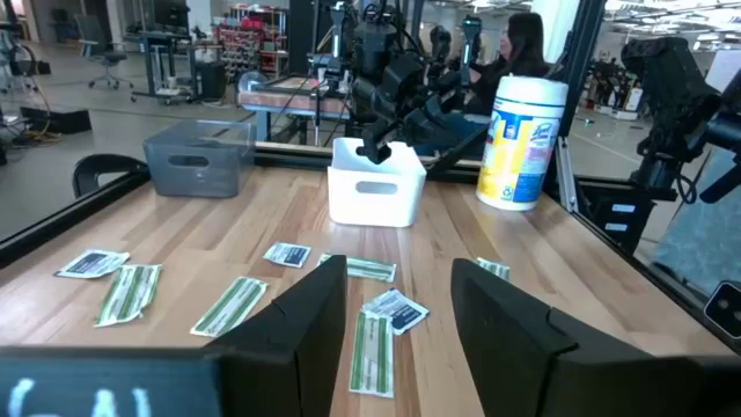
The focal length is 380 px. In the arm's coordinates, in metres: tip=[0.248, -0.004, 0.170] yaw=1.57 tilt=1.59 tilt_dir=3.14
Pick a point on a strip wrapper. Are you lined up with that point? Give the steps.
Strip wrapper: pixel (373, 346)
Spot straight below the gripper: below the image
Gap right in the image ≈ 0.004 m
Gap up in the image ≈ 0.170 m
Image right, in the arm's axes = (cos(yaw), sin(yaw)) = (cos(1.57), sin(1.57)) = (0.001, 1.000)
Image up, in the arm's axes = (-sin(yaw), cos(yaw)) = (-1.000, 0.001)
Move = gap right × image right + gap up × image up = 0.004 × (0.001, 1.000) + 0.170 × (-1.000, 0.001) = (-0.170, 0.004) m
Target = tip + move = (0.248, -0.004) + (-0.170, 0.004) = (0.078, 0.000) m
Length of the move = √((-0.170)² + 0.004²) = 0.170 m
Lined up (within 0.02 m)? 0.170 ≥ 0.02, so no
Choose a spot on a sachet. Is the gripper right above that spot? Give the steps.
Sachet: pixel (394, 312)
Spot straight below the gripper: below the image
Gap right in the image ≈ 0.024 m
Gap up in the image ≈ 0.220 m
Image right, in the arm's axes = (cos(yaw), sin(yaw)) = (cos(1.57), sin(1.57)) = (0.001, 1.000)
Image up, in the arm's axes = (-sin(yaw), cos(yaw)) = (-1.000, 0.001)
Move = gap right × image right + gap up × image up = 0.024 × (0.001, 1.000) + 0.220 × (-1.000, 0.001) = (-0.220, 0.024) m
Target = tip + move = (0.248, -0.004) + (-0.220, 0.024) = (0.028, 0.020) m
Length of the move = √((-0.220)² + 0.024²) = 0.221 m
Lined up (within 0.02 m)? 0.221 ≥ 0.02, so no
